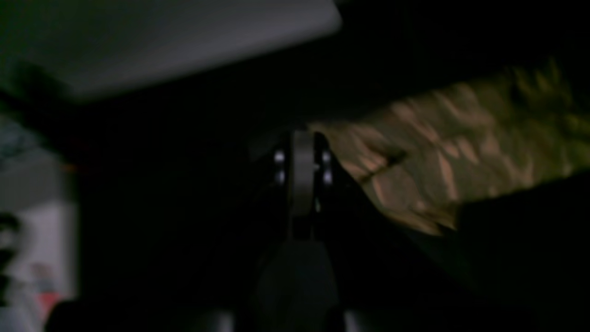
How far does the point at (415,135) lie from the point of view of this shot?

Approximately 324 millimetres.

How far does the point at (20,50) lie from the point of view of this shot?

Approximately 315 millimetres.

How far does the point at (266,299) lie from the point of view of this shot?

Approximately 288 millimetres.

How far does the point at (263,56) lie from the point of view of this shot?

Approximately 387 millimetres.

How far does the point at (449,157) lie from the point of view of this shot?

Approximately 317 millimetres.

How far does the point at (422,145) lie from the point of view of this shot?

Approximately 320 millimetres.

